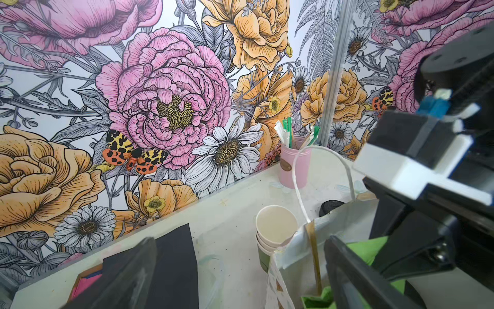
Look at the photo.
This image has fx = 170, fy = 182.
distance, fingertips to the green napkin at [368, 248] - 12.5 centimeters.
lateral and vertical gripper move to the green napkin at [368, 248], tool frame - Right: 11.0 centimeters and down: 5.0 centimeters.
